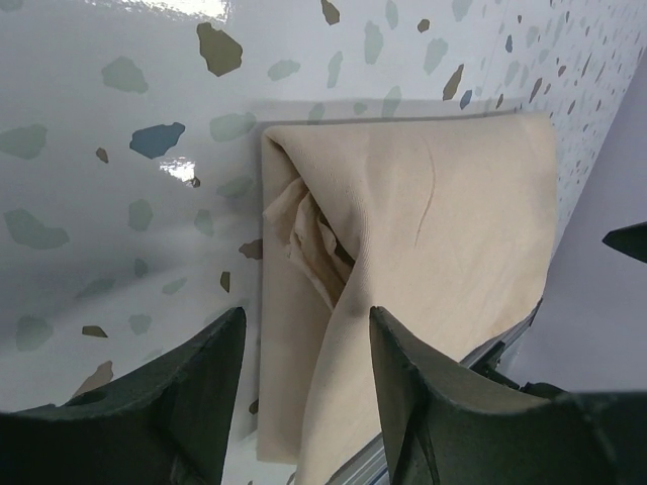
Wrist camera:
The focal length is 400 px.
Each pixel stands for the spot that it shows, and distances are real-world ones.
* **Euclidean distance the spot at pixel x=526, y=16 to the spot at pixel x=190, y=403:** 13.4 inches.
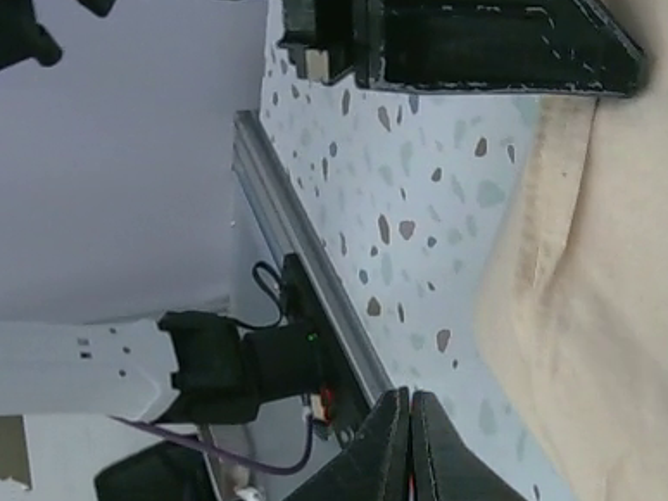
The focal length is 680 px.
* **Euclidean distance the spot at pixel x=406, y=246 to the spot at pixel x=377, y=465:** 13.7 inches.
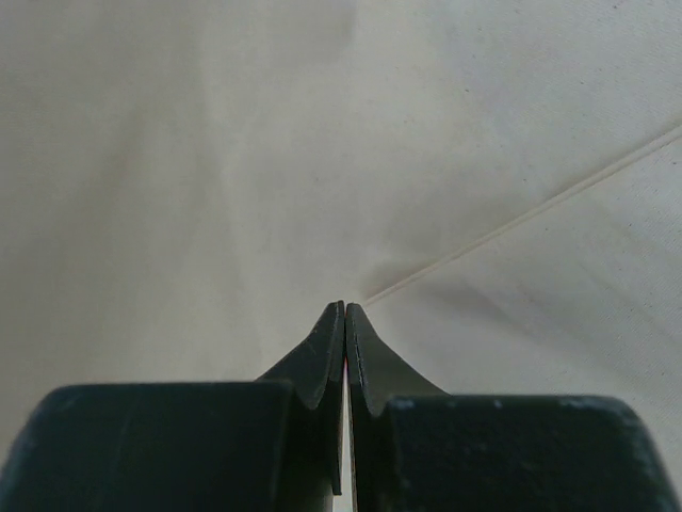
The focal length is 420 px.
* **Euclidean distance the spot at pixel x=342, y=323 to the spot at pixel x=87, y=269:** 12.4 inches.
